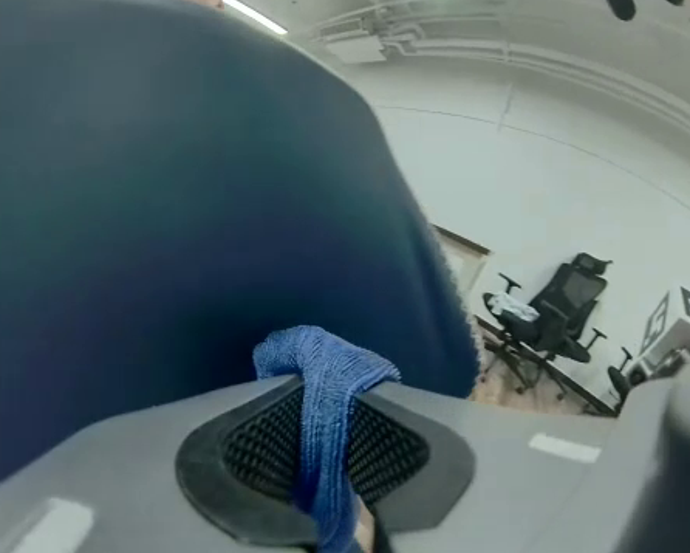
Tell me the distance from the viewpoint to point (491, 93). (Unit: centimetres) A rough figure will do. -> 214 centimetres
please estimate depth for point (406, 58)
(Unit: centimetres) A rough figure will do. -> 266 centimetres
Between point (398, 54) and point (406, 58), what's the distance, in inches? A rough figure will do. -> 5 inches
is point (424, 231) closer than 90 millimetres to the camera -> No
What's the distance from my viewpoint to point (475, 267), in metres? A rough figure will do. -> 0.88 metres
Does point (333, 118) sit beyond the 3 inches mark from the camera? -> Yes
